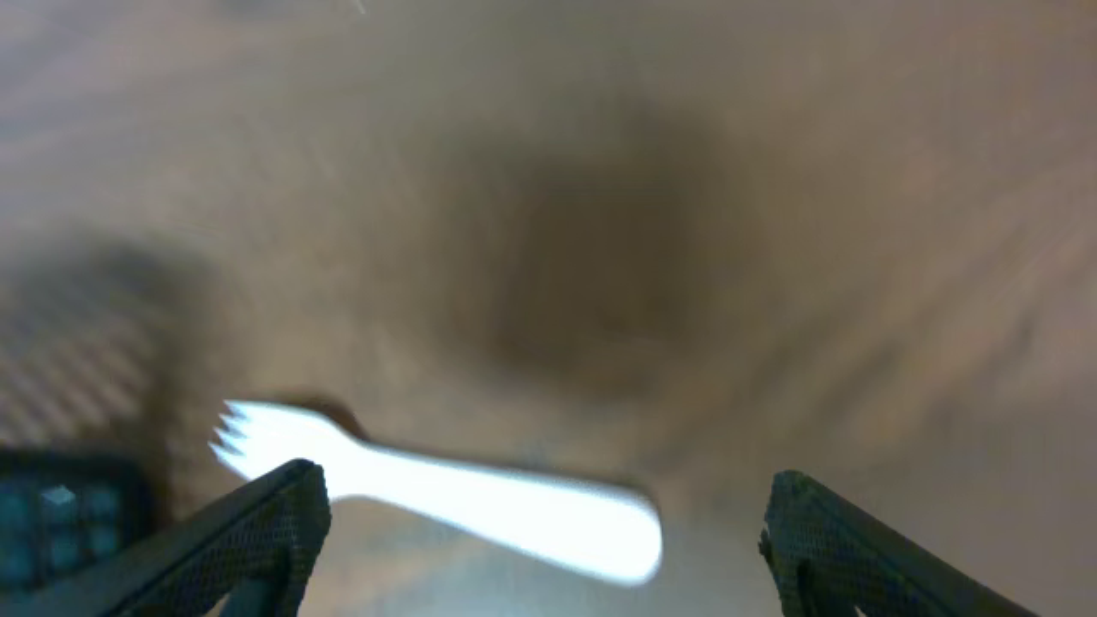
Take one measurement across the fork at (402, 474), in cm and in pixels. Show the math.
Actual size: about 15.9 cm
Edge pixels: (227, 425), (660, 547)
Apparent size = sqrt((660 - 227)^2 + (547 - 425)^2) = 450 px
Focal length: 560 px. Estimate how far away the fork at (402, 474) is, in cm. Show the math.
Distance from the camera = focal length * actual size / apparent size = 560 * 15.9 / 450 = 19.8 cm
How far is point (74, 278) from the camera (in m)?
0.222
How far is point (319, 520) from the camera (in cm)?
9.8
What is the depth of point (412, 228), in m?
0.213
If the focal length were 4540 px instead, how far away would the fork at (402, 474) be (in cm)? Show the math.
Distance from the camera = focal length * actual size / apparent size = 4540 * 15.9 / 450 = 160.4 cm
